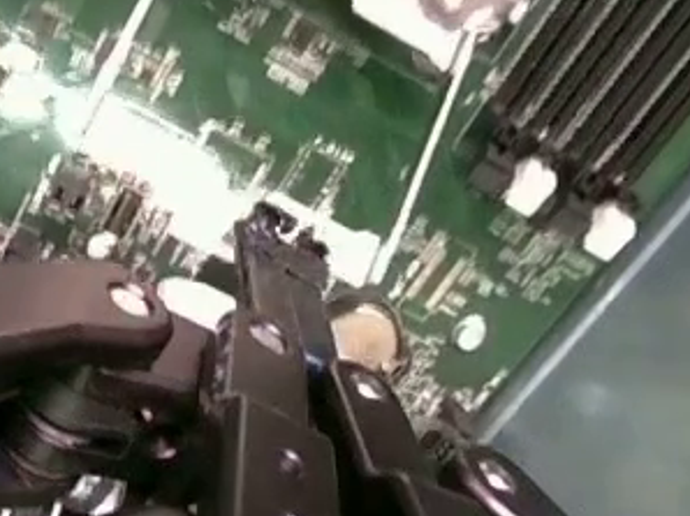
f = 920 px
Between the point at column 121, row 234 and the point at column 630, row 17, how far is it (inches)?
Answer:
4.5
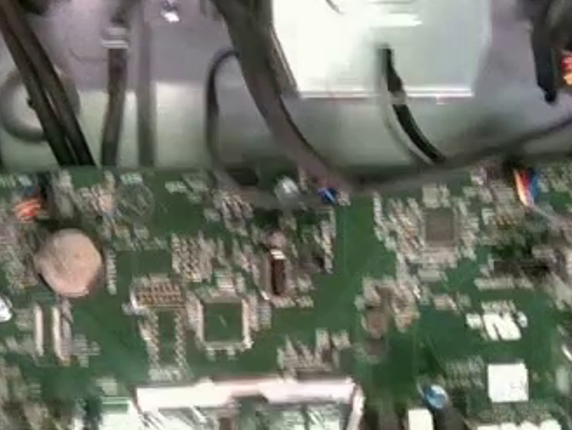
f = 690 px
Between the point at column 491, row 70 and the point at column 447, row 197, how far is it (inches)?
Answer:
2.1
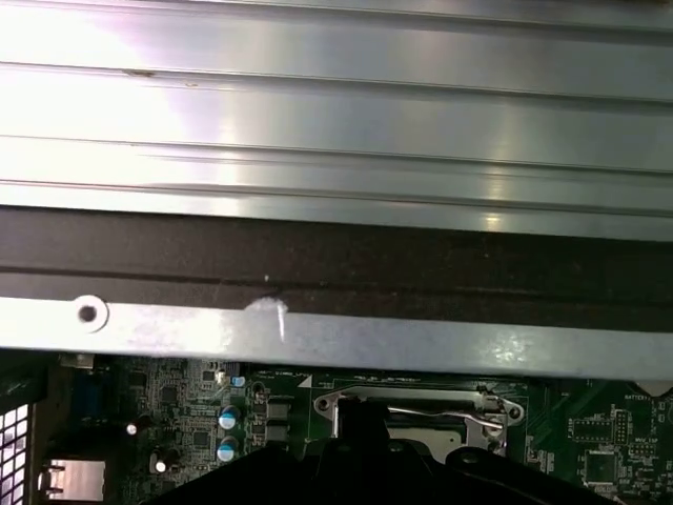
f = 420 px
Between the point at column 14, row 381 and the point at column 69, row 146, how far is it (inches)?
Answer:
5.6
